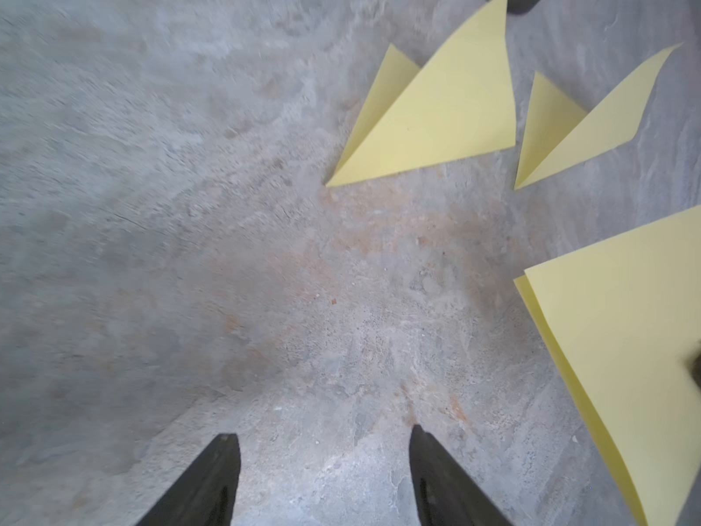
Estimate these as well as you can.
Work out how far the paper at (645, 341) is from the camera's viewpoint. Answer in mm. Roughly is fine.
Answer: 176
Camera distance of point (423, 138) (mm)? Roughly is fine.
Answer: 228
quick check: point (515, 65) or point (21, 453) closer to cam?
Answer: point (21, 453)
